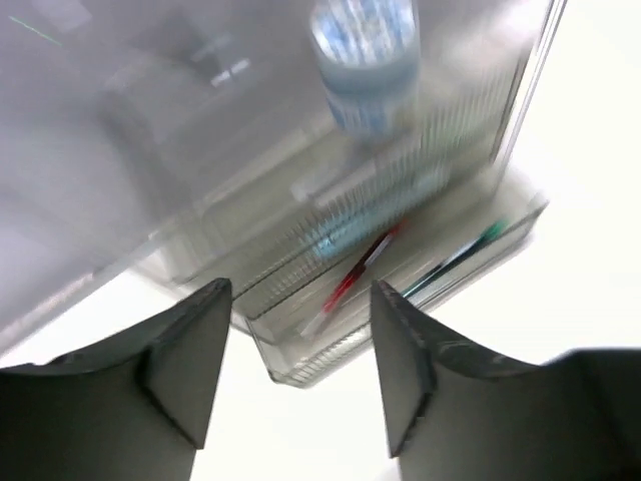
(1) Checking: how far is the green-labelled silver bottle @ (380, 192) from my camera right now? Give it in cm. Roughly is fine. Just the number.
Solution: No green-labelled silver bottle in view
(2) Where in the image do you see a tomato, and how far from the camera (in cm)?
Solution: No tomato visible
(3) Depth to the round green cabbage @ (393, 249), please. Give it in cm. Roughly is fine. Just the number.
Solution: Not in the image
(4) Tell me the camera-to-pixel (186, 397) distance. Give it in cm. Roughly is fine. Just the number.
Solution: 10
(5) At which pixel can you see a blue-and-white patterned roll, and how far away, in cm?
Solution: (366, 60), 23 centimeters
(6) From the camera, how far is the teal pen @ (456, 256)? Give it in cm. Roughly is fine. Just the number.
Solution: 36
